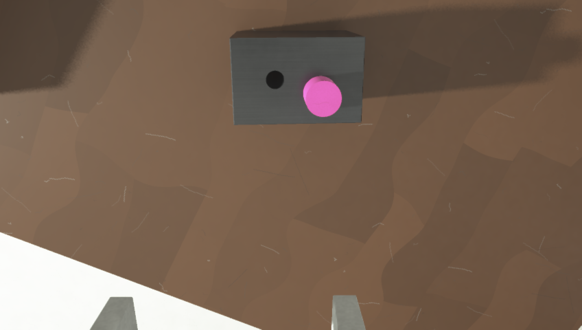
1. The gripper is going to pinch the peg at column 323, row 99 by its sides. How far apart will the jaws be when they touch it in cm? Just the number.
2.1
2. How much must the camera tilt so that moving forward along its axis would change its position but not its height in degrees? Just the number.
70
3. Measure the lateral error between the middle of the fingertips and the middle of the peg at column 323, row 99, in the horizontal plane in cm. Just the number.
4.2
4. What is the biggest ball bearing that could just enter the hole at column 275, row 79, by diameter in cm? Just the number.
1.1
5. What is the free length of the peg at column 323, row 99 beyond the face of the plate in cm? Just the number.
1.8
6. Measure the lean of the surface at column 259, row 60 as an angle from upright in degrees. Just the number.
90
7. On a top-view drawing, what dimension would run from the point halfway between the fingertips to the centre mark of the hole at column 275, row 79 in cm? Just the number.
2.3
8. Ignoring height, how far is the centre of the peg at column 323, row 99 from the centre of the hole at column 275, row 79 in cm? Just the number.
2.9
